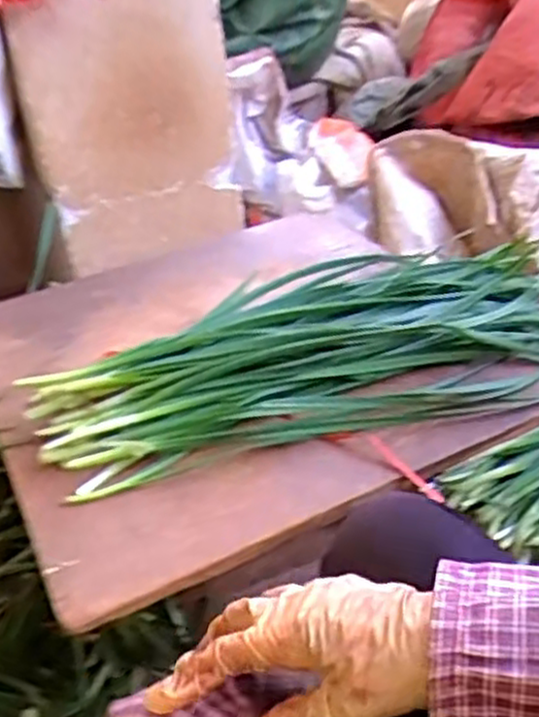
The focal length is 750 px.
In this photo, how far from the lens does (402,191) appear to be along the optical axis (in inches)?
41.89

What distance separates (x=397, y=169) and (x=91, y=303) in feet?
1.760

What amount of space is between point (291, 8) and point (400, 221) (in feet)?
1.654

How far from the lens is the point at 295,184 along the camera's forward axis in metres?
1.177

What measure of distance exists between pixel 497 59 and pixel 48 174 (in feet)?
2.579

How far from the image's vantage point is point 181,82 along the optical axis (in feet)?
3.132

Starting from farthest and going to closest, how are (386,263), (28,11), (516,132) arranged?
(516,132)
(28,11)
(386,263)

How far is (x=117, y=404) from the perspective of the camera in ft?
1.894

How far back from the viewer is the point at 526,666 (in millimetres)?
335

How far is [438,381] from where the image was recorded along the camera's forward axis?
0.611 metres

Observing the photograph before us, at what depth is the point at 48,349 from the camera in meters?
0.703

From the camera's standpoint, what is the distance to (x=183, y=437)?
21.80 inches

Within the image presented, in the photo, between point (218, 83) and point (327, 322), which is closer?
point (327, 322)

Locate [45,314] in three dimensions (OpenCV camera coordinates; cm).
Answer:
(-22.4, -4.3, 76.4)

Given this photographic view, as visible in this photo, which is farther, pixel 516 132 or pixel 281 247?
pixel 516 132

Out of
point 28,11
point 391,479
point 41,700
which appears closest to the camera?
point 391,479

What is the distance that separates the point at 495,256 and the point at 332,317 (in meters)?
0.179

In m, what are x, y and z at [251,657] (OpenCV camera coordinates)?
(-0.009, 0.153, 0.381)

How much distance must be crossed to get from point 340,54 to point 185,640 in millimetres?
1245

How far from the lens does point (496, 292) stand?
68.3cm

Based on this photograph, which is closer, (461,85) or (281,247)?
(281,247)

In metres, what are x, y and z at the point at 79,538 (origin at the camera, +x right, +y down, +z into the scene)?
(-0.128, 0.122, 0.510)

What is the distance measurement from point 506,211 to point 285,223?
0.982ft
